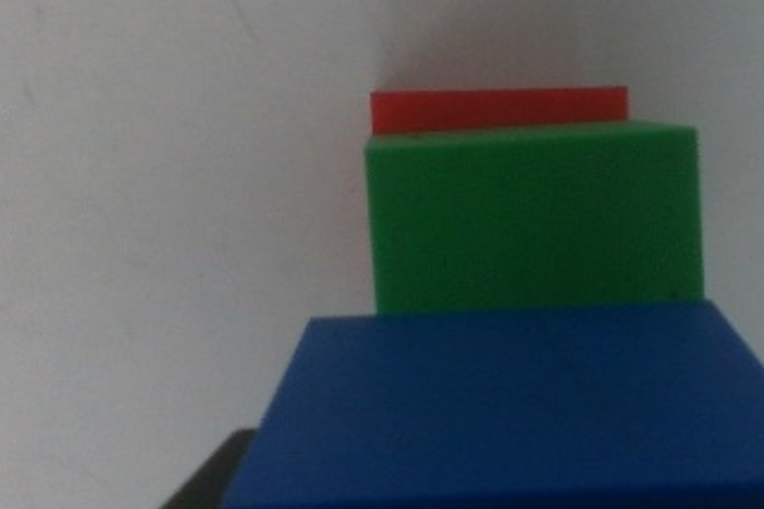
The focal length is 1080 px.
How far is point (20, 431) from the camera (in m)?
0.254
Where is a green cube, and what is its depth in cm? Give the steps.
Pixel: (538, 216)
Edges: (371, 225), (698, 208)
Span in the image = √((698 − 371)² + (225 − 208)²) = 327 px
Real span ≈ 5.1 cm
Depth = focal length × real span / span in the image = 1080 × 5.1 / 327 = 16.8 cm
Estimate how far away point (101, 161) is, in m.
0.247
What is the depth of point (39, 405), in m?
0.254
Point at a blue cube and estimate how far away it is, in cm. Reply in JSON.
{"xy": [538, 481], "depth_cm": 9.6}
